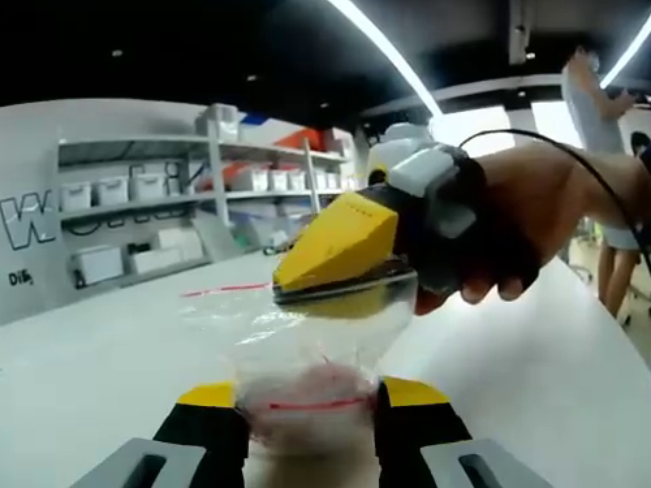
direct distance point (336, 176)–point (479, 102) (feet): 10.7
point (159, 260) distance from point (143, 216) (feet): 2.2
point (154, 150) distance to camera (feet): 7.3
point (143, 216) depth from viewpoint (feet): 7.9
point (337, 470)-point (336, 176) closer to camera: point (337, 470)
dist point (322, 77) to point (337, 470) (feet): 14.0
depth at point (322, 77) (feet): 11.5
